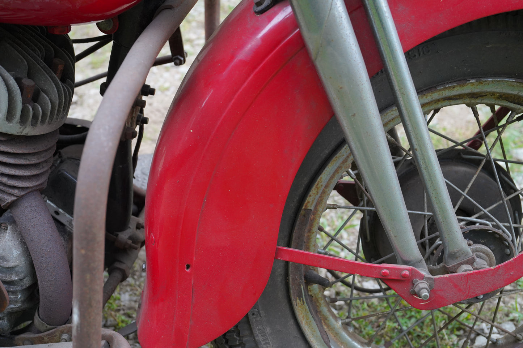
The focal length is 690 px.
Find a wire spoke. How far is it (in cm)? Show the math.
Location: (493, 166)
Opposite edges: (475, 105), (514, 244)
Size in the image = sqrt((514 - 475)^2 + (244 - 105)^2) = 144 px
True size: about 19.5 cm
Distance = focal length * true size / size in the image = 690 * 19.5 / 144 = 93.4 cm
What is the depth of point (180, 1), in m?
0.844
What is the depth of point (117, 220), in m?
1.036
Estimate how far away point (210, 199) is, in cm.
80.7
